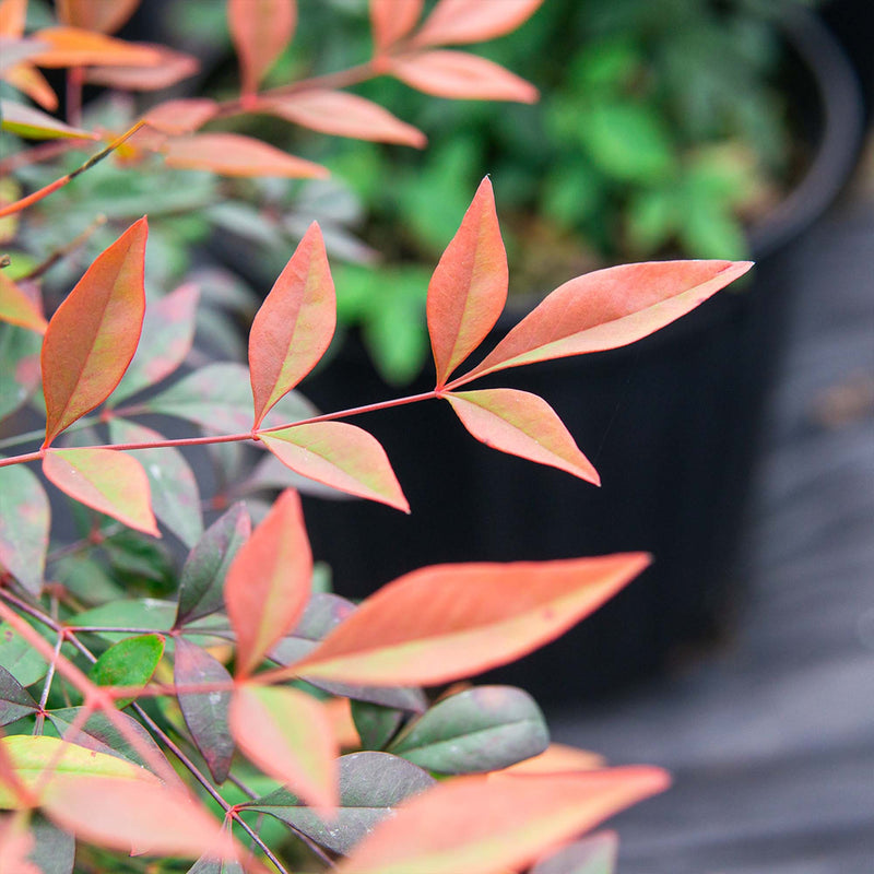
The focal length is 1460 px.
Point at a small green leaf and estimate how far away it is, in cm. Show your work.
Position in the image: (128, 663)
Opposite edges: (97, 684), (163, 640)
Size in pixels = √((163 − 97)² + (684 − 640)²) = 79 px
Physical size ≈ 1.5 cm
Distance = focal length × physical size / size in pixels = 1460 × 1.5 / 79 = 27.7 cm
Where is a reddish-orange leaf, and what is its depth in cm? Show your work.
Position in the image: (465, 618)
Opposite edges: (288, 671), (646, 563)
Size in pixels = √((646 − 288)² + (671 − 563)²) = 374 px
Physical size ≈ 5.6 cm
Distance = focal length × physical size / size in pixels = 1460 × 5.6 / 374 = 21.9 cm
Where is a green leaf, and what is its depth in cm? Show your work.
Position in the image: (356, 800)
Opposite edges: (247, 808), (426, 774)
Size in pixels = √((426 − 247)² + (808 − 774)²) = 182 px
Physical size ≈ 3.5 cm
Distance = focal length × physical size / size in pixels = 1460 × 3.5 / 182 = 28.1 cm
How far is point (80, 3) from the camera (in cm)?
39.8
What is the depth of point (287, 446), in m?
0.265
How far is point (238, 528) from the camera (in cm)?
31.8
